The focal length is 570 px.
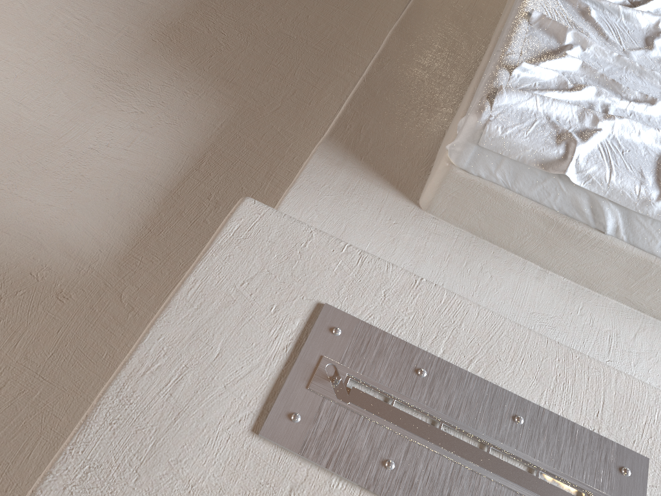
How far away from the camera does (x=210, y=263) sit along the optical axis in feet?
3.91

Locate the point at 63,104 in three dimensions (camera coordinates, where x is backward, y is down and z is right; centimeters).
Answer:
(-210, -52, -98)

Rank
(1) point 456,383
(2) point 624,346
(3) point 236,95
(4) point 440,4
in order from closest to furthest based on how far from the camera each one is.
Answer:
(1) point 456,383, (2) point 624,346, (3) point 236,95, (4) point 440,4

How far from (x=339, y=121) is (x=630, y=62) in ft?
3.09

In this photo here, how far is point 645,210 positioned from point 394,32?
130cm

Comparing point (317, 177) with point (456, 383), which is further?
point (317, 177)

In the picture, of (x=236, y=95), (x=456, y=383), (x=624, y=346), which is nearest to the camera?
(x=456, y=383)

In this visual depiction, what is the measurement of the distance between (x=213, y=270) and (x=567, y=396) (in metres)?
0.77

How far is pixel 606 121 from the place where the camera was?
1.59m

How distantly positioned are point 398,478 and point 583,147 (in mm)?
1005

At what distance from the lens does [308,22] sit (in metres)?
2.65

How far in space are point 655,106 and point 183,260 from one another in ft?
4.94

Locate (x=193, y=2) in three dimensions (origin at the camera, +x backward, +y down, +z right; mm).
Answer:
(-2567, -1093, -612)

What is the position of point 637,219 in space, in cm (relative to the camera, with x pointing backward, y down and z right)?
(-157, -7, 84)

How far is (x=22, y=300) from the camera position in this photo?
167 cm

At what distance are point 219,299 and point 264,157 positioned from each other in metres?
1.09

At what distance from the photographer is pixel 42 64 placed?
2194 mm

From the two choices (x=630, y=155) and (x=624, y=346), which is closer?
(x=630, y=155)

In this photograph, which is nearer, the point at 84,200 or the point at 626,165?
the point at 626,165

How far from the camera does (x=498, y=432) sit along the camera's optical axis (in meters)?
1.10

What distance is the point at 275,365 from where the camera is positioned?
1.10 m

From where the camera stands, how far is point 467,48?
2420 mm

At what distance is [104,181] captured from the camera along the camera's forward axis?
1951mm
